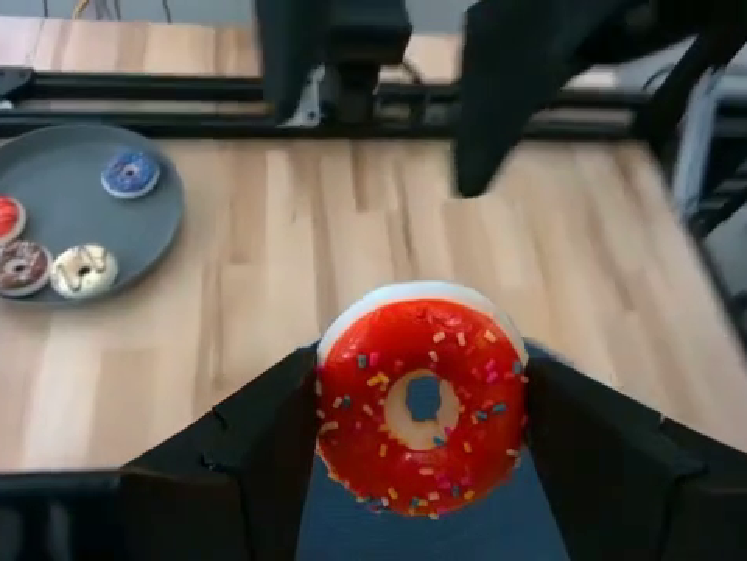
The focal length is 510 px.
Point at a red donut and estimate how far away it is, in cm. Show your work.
Pixel: (420, 399)
Endpoints: (418, 514), (423, 282)
Apparent size = √((423 − 418)² + (514 − 282)²) = 232 px
Actual size ≈ 4.7 cm
Distance = focal length × actual size / apparent size = 510 × 4.7 / 232 = 10.3 cm
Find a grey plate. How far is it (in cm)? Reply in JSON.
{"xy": [49, 218], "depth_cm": 45.0}
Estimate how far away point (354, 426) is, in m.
0.099
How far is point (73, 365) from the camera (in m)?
0.399
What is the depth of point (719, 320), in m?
0.498
